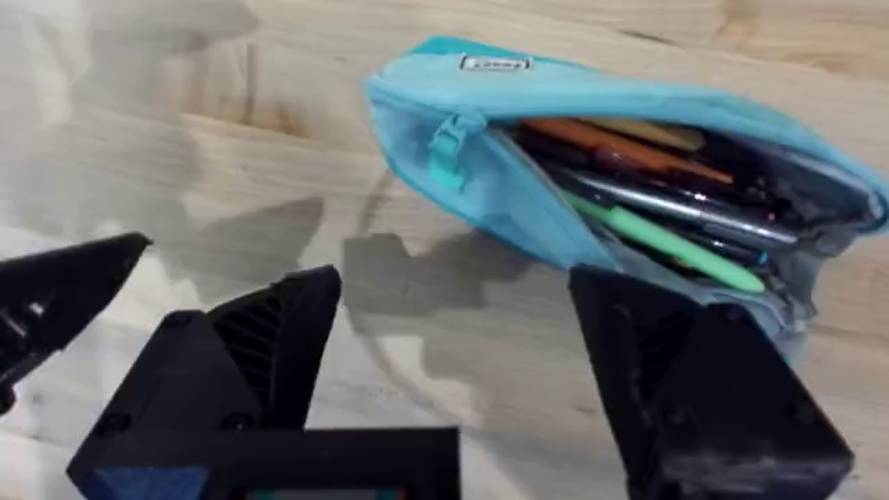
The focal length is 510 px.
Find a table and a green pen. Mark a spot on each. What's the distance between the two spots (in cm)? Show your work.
Table: at (165, 153), depth ≈ 30.0 cm
Green pen: at (667, 239), depth ≈ 23.4 cm
Gap across the image ≈ 27.3 cm
Depth gap = 30.0 − 23.4 = 6.6 cm
Straight-line distance = √(gap across the image² + depth gap²) = √(27.3² + 6.6²) = 28.1 cm
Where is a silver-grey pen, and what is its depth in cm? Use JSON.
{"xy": [678, 207], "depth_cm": 23.6}
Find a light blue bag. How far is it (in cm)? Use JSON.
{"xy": [459, 84], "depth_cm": 20.6}
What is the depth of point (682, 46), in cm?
26.8
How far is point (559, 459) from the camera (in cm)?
30.4
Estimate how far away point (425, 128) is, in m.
0.210
